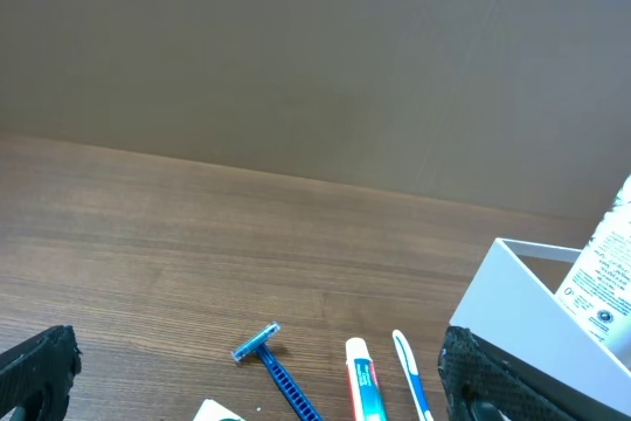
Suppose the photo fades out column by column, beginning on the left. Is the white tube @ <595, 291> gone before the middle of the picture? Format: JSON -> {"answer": "no"}
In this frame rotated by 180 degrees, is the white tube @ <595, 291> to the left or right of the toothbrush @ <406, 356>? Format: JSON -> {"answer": "left"}
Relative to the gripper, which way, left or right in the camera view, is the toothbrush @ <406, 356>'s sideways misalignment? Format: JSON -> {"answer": "right"}
